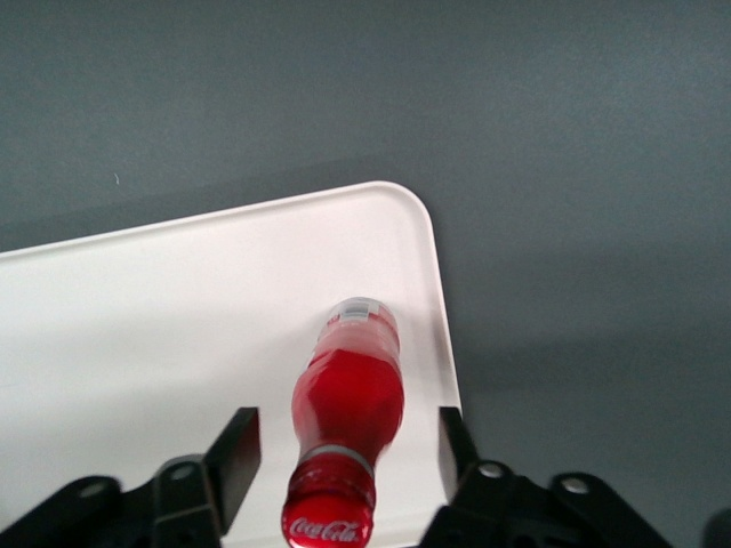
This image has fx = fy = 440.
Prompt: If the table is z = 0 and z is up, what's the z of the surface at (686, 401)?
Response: 0 centimeters.

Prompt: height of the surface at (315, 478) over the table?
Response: 17 centimeters.

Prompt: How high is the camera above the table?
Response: 30 centimeters.

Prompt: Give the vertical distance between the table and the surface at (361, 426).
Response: 14 centimeters.

